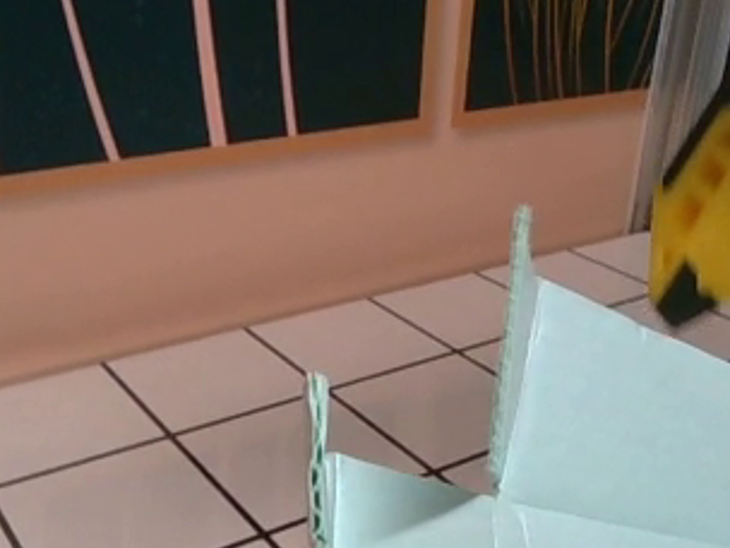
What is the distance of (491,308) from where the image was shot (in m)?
0.68

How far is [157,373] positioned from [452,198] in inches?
11.59

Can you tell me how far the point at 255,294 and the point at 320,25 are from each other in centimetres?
18.4

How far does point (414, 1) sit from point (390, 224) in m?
0.16

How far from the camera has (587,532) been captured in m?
0.17

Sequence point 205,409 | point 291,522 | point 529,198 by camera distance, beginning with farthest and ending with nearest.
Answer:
point 529,198, point 205,409, point 291,522

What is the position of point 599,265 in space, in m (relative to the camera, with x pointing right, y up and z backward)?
(0.183, 0.005, -0.764)

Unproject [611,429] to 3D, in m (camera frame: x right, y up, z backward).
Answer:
(0.046, -0.029, -0.177)

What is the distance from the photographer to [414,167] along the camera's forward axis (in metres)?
0.72

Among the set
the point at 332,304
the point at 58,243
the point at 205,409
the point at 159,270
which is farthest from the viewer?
the point at 332,304

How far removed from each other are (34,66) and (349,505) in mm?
475

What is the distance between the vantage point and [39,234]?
56.6 centimetres

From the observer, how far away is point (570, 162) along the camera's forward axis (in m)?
0.82

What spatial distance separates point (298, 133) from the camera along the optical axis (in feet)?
2.15

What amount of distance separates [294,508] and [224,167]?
26.3cm

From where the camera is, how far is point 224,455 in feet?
1.58

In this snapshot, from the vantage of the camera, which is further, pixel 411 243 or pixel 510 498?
pixel 411 243

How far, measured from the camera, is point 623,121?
842 mm

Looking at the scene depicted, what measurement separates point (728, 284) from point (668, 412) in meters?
0.10

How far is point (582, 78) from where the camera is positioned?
0.80 m

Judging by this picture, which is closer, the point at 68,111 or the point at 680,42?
the point at 68,111

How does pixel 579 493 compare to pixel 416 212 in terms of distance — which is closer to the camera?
pixel 579 493

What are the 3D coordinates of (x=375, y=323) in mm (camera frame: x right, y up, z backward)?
(7, -34, -644)
